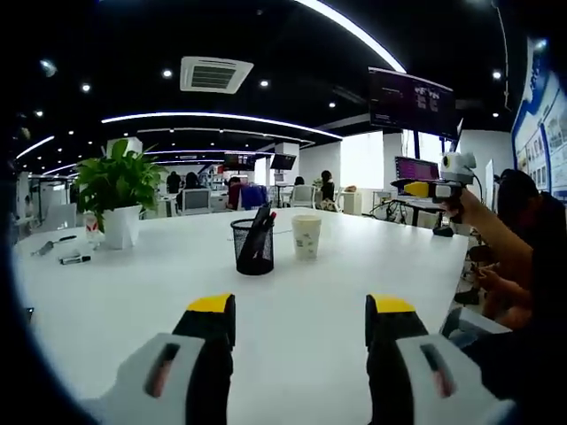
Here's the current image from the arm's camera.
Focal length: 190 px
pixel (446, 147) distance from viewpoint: 49.8 in
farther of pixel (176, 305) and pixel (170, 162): Pixel (170, 162)
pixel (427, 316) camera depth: 7.5 in
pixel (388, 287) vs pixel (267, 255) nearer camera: Pixel (388, 287)
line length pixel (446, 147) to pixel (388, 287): 70.6 in
